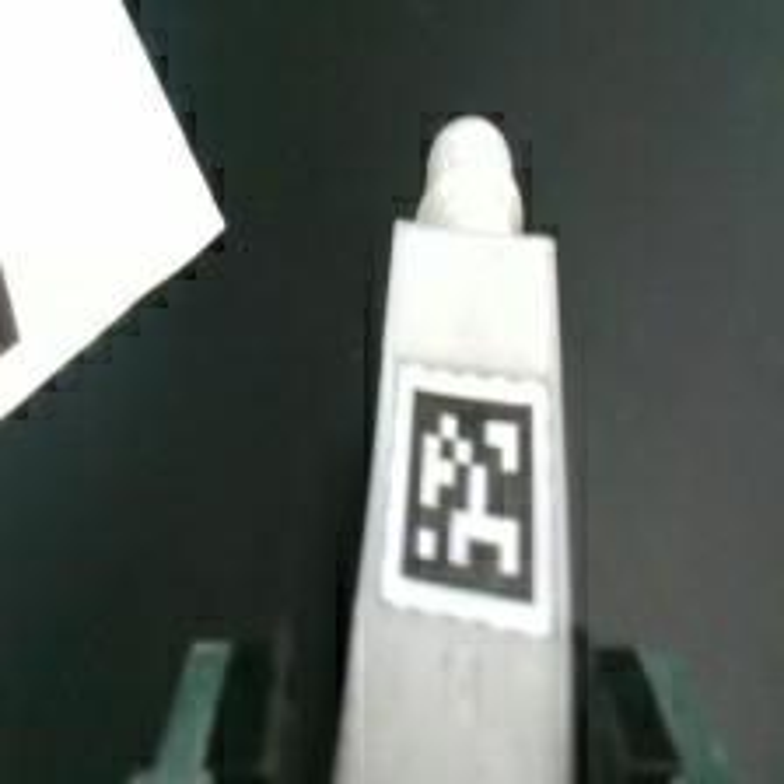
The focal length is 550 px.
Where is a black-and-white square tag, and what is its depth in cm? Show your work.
Position in the image: (467, 533)
Edge pixels: (393, 494), (547, 506)
Apparent size = sqrt((547 - 393)^2 + (506 - 494)^2) = 154 px
Physical size: about 2.4 cm
Distance = focal length * physical size / apparent size = 550 * 2.4 / 154 = 8.6 cm
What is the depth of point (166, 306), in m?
0.139
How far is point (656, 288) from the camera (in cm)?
13.9
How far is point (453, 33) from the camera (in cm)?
17.7
